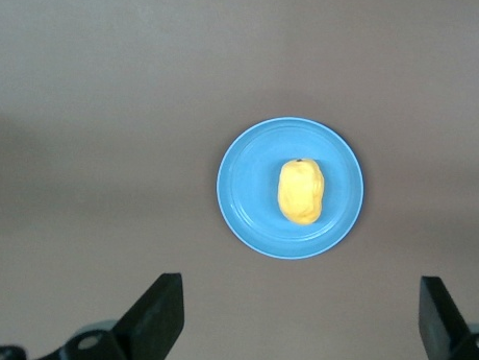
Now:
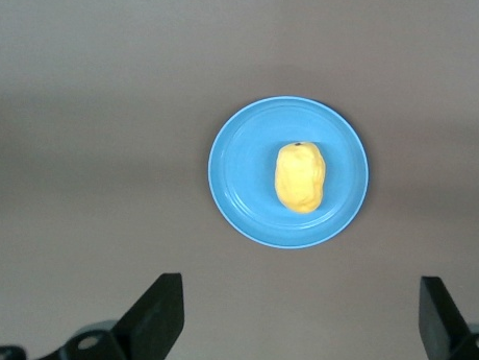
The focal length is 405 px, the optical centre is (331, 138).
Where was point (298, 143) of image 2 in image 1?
[299, 159]
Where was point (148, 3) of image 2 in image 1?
[167, 35]
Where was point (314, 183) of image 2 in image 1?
[314, 195]
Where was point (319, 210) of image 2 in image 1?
[318, 222]
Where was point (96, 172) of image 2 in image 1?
[112, 188]
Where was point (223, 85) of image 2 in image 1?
[232, 107]
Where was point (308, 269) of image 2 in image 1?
[308, 280]
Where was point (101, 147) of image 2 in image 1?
[118, 164]
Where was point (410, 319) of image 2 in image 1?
[405, 330]
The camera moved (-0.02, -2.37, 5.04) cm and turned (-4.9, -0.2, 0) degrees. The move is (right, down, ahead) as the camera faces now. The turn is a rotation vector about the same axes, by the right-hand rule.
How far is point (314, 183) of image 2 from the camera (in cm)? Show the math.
Same point in image 1: (314, 195)
Lens distortion: small
Without the rotation = (314, 195) rotated by (4.9, 0.2, 0) degrees = (316, 160)
Parallax in y = 160 - 183 = -23 px
Pixels from centre = 160 - 138 = 22 px
Depth = (focal length * move down - pixels from centre * move ahead) / parallax = (405 * (-2.37) - 22 * 5.04) / (-23) = (-959.85 - 110.88) / (-23) = -1070.73 / (-23) = 46.6 cm
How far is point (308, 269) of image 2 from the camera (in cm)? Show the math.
Same point in image 1: (308, 280)
Lens distortion: small
Without the rotation = (308, 280) rotated by (4.9, 0.2, 0) degrees = (310, 242)
Parallax in y = 242 - 269 = -27 px
Pixels from centre = 242 - 138 = 104 px
Depth = (focal length * move down - pixels from centre * move ahead) / parallax = (405 * (-2.37) - 104 * 5.04) / (-27) = (-959.85 - 524.16) / (-27) = -1484.01 / (-27) = 55.0 cm
